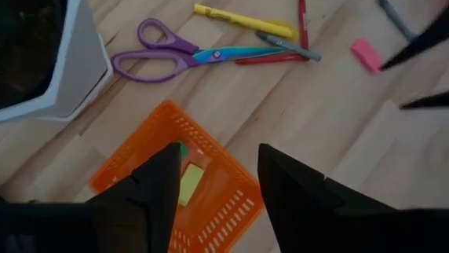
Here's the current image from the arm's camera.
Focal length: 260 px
Prompt: Determine whether the red crayon at x=303, y=13 is positioned to the right of the gripper in the frame. Reply YES or NO.
Response: YES.

Prompt: Determine whether the grey pen at x=287, y=46 is positioned to the right of the gripper in the frame. Reply YES or NO.
Response: YES.

Prompt: Determine whether the yellow stick at x=245, y=21 is positioned to the right of the gripper in the frame. Reply YES or NO.
Response: YES.

Prompt: Determine whether the white plant pot at x=17, y=49 is positioned to the right of the gripper in the frame. Reply YES or NO.
Response: NO.

Prompt: Please tell me how far I should go up or down in the gripper's frame to center on the orange bin at x=217, y=193. (in mm) Use a full sentence.
Response: From the hand camera's perspective, the orange bin at x=217, y=193 is offset from the gripper centerline by 142 mm down.

Prompt: Using the camera on my hand, how far up or down is the yellow stick at x=245, y=21 from where I point (mm)? Use a full sentence.
Response: To line the gripper up with the yellow stick at x=245, y=21 in its own frame, it must move 56 mm up.

Prompt: how far do I still have to push forward to be even with the yellow stick at x=245, y=21
(in mm) Use a full sentence.
Response: The forward distance from the fingertips along the tool axis to the yellow stick at x=245, y=21 is 236 mm.

Prompt: How far should the end effector advance along its axis to be level with the red crayon at x=303, y=13 (mm)? Use a full sentence.
Response: The approach-axis offset between the TCP and the red crayon at x=303, y=13 is 259 mm.

